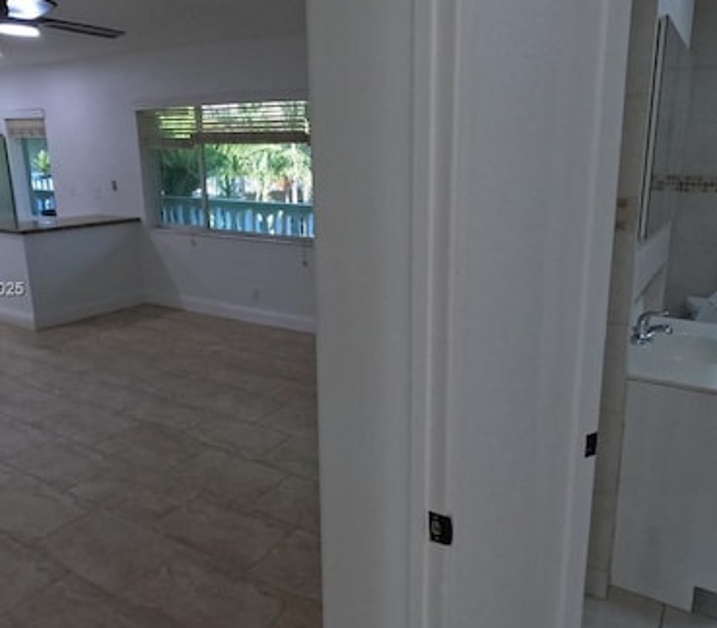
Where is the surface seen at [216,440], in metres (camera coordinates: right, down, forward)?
(-0.75, 0.67, 3.38)

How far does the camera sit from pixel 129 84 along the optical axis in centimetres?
575

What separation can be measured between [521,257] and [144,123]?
217 inches

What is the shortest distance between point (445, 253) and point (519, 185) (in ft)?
0.73

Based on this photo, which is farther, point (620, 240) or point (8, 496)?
point (8, 496)

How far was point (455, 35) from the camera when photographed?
845 millimetres

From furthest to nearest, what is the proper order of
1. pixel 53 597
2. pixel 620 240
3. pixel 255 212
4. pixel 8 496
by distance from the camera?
pixel 255 212
pixel 8 496
pixel 53 597
pixel 620 240

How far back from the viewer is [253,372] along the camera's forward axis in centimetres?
437

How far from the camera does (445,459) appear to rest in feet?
3.42

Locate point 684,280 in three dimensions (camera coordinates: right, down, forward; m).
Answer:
(1.99, -0.20, 3.54)

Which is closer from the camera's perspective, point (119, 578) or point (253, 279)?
point (119, 578)

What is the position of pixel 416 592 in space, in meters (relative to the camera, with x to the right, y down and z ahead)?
(0.11, 0.51, 1.14)

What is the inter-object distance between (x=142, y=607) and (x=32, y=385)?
8.05ft

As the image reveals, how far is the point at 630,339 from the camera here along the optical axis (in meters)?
2.07

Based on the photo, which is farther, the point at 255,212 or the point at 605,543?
the point at 255,212

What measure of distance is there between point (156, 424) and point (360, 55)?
10.00ft

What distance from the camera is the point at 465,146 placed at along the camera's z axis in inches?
35.6

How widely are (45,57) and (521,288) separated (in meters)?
6.29

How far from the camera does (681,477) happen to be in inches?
76.7

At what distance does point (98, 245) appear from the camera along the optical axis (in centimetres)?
575

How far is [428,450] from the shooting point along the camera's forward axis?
1.05 m

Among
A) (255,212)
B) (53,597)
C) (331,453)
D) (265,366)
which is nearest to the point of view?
(331,453)

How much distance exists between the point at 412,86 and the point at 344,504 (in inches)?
30.6
